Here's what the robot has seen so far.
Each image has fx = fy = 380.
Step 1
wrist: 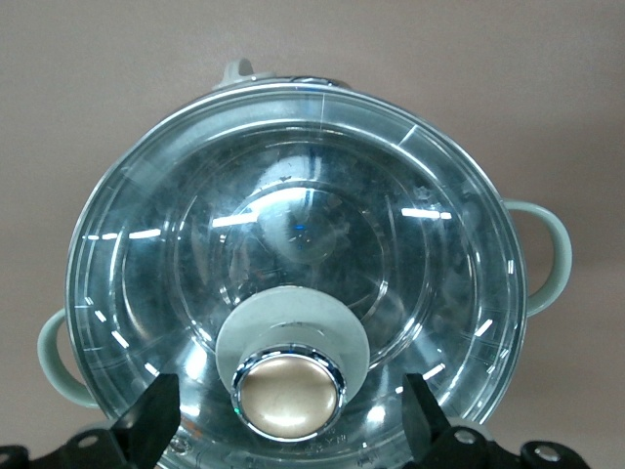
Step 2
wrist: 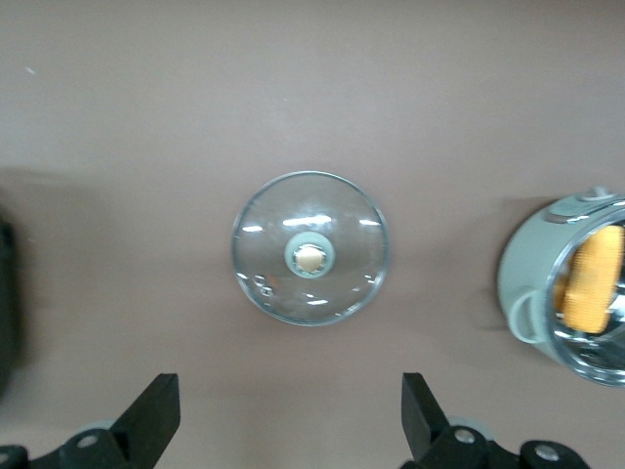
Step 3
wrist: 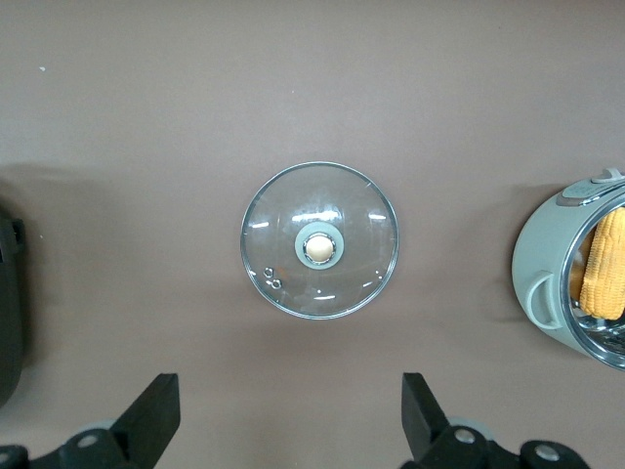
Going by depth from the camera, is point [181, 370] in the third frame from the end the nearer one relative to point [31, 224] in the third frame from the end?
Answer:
yes
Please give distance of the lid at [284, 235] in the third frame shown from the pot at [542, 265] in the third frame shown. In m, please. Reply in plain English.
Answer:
Between the lid at [284, 235] in the third frame shown and the pot at [542, 265] in the third frame shown, the distance is 0.353 meters.
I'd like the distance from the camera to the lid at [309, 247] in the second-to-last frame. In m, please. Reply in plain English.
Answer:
In camera coordinates, the lid at [309, 247] in the second-to-last frame has a depth of 0.553 meters.
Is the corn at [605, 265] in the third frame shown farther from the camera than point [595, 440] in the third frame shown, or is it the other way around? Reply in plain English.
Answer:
Looking at the corn at [605, 265] in the third frame shown and point [595, 440] in the third frame shown, the one further back is point [595, 440] in the third frame shown.
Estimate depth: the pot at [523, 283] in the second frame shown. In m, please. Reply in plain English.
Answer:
The pot at [523, 283] in the second frame shown has a depth from the camera of 0.505 meters.
